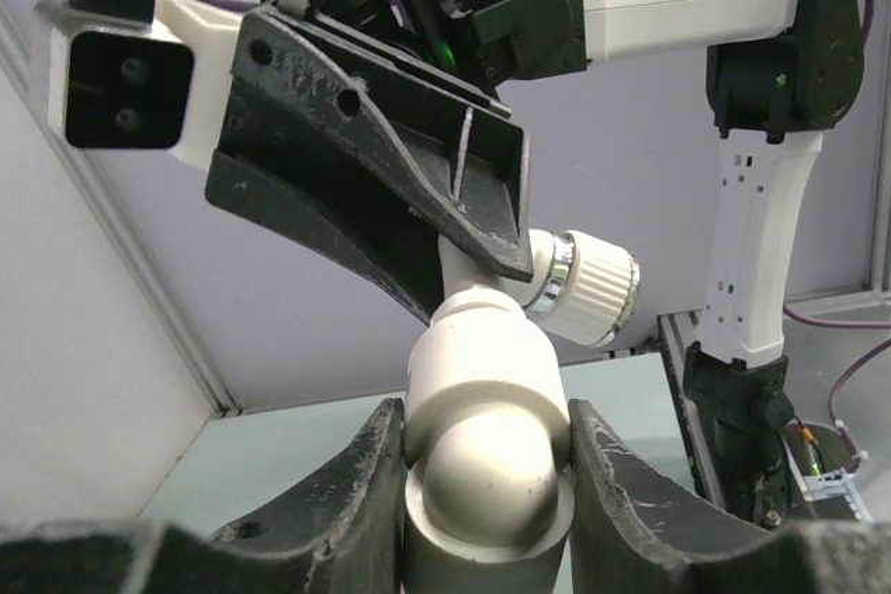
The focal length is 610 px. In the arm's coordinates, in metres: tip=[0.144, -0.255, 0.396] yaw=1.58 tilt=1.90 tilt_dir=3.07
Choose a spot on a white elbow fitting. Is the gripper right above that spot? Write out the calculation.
White elbow fitting: at (491, 506)
Spot straight below the gripper: (496, 410)
Gap right in the image ≈ 0.002 m
Gap up in the image ≈ -0.039 m
Image right, in the arm's axes = (cos(yaw), sin(yaw)) = (cos(1.58), sin(1.58)) = (-0.009, 1.000)
Image up, in the arm's axes = (-sin(yaw), cos(yaw)) = (-1.000, -0.009)
Move = gap right * image right + gap up * image up = 0.002 * (-0.009, 1.000) + (-0.039) * (-1.000, -0.009) = (0.039, 0.002) m
New position = tip + move = (0.144, -0.255) + (0.039, 0.002) = (0.183, -0.253) m
Length of the move = sqrt(0.039^2 + 0.002^2) = 0.039 m
Lined up (within 0.02 m)? 0.039 >= 0.02, so no
